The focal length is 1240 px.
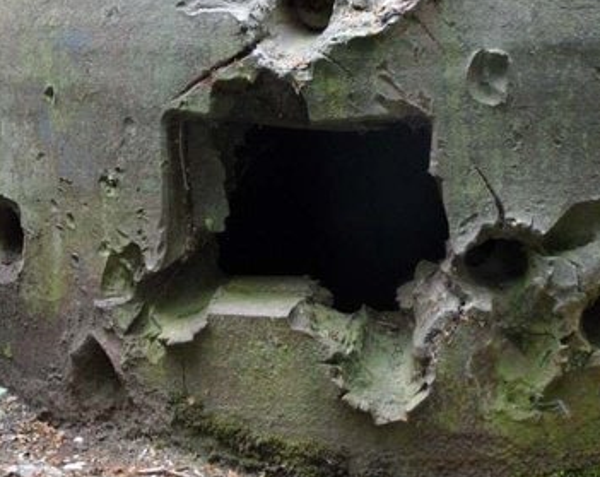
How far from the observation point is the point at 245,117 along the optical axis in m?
2.78

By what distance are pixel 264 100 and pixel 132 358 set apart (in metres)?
0.69

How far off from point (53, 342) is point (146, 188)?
0.53 meters

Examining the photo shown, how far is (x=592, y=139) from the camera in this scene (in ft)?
8.44

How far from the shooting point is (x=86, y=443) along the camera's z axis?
3.03 m

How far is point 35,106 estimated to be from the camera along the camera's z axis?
3.00 m

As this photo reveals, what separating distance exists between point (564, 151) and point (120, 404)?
123cm

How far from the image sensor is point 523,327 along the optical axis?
8.66 feet

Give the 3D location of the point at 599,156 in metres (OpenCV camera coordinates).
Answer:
(0.63, -0.17, 2.58)

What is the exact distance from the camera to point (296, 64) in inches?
102

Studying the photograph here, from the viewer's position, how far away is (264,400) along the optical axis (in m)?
2.79

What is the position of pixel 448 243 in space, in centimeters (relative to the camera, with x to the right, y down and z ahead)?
(32, 1, 265)

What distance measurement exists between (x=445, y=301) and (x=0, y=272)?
47.7 inches

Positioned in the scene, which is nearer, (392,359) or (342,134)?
(392,359)

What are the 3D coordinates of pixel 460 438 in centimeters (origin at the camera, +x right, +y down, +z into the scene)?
(35, 44, 270)

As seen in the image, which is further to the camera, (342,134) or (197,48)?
(342,134)

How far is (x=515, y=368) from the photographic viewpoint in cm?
267

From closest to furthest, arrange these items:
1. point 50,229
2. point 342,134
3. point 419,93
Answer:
1. point 419,93
2. point 50,229
3. point 342,134

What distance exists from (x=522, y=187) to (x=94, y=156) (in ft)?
3.25

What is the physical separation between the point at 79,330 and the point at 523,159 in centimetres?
116

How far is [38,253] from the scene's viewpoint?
3063 millimetres

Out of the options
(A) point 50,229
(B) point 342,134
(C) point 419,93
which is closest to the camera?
(C) point 419,93
